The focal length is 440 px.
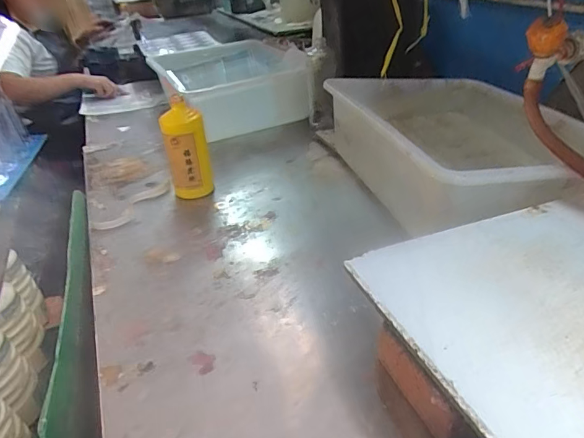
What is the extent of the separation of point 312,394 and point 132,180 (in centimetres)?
64.9

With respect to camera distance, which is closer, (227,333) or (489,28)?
(227,333)

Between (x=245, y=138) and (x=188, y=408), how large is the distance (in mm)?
767

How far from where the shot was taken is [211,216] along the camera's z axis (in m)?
0.84

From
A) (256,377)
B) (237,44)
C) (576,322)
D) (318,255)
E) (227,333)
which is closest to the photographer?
(576,322)

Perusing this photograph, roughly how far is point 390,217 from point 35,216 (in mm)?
1024

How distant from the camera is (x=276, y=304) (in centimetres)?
63.6

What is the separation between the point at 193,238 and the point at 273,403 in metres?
0.36

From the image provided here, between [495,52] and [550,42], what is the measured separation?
0.61 metres

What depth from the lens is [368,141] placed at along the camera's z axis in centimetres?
78.5

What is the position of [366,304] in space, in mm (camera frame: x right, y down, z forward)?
(106, 122, 631)

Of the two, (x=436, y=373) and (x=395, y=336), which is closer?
(x=436, y=373)

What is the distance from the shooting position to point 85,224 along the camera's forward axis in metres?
0.78

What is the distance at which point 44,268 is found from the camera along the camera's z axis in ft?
4.11

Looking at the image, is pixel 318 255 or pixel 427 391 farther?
pixel 318 255

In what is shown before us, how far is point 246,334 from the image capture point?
0.59 m

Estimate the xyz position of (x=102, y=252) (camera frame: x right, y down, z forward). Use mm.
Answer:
(-321, 56, 751)

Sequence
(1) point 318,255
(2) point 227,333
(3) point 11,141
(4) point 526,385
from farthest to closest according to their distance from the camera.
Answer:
(3) point 11,141 > (1) point 318,255 > (2) point 227,333 > (4) point 526,385

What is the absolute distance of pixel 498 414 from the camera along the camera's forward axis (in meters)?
0.35

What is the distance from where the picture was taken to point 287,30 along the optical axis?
141.4 cm

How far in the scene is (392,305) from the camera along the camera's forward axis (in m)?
0.45

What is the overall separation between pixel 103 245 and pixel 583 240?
2.341ft

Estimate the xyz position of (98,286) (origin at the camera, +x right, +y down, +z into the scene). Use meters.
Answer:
(-0.293, 0.103, 0.671)
